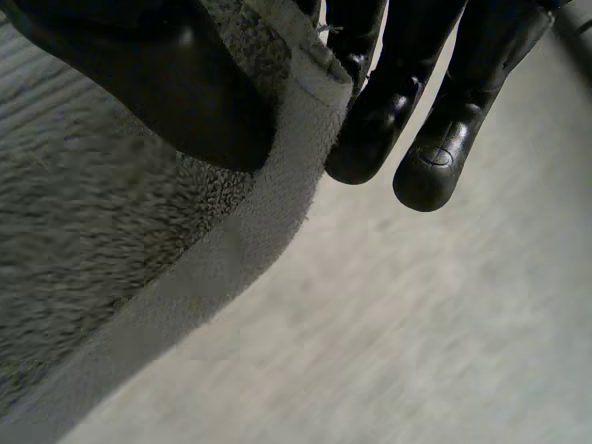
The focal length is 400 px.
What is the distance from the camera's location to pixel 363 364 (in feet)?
2.020

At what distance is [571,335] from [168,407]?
834 mm

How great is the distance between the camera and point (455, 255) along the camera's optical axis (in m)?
0.765

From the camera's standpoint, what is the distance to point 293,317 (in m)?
0.581

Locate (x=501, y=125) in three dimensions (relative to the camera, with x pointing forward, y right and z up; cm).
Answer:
(94.9, 50.4, 23.7)

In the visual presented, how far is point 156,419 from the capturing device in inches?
19.06

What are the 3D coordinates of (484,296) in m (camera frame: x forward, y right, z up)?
(0.767, 0.369, -0.146)

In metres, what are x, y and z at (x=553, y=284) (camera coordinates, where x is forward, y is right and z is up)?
(0.868, 0.574, -0.139)

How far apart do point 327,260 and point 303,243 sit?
0.162 ft

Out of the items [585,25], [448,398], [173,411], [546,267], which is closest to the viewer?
[173,411]

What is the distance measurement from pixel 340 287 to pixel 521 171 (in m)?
0.600

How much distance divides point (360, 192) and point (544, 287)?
49.3cm

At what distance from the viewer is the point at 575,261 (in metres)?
0.925

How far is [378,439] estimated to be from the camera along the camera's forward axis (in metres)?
0.589

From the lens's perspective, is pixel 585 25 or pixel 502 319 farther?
pixel 585 25

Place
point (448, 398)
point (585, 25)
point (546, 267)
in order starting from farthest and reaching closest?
point (585, 25)
point (546, 267)
point (448, 398)

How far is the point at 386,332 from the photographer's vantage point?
25.56 inches

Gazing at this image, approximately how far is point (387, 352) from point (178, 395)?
327 mm

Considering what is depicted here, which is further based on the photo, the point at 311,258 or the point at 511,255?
the point at 511,255

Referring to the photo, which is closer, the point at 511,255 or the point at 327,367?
the point at 327,367

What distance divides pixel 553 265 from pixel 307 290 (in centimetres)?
63.2

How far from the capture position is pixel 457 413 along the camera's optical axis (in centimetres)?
66.5

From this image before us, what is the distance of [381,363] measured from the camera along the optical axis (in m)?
0.629
